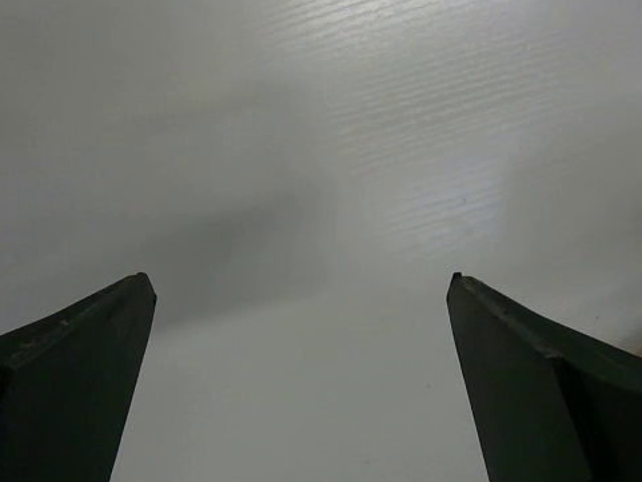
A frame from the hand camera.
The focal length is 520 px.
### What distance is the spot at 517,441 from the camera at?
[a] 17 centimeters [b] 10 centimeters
b

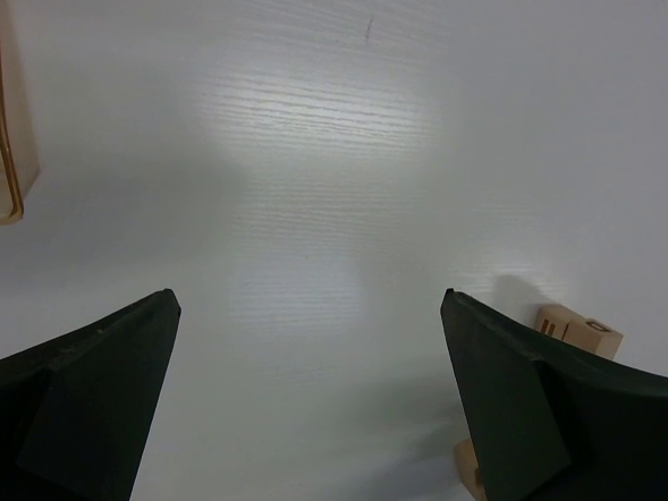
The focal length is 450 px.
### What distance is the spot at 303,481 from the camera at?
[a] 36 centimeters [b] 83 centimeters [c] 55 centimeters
a

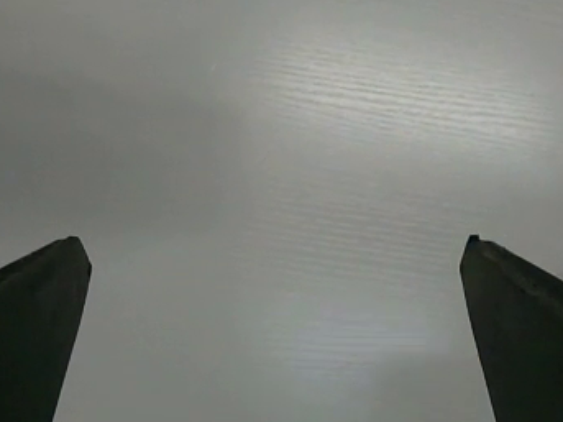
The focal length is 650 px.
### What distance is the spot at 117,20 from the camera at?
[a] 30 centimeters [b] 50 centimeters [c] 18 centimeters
a

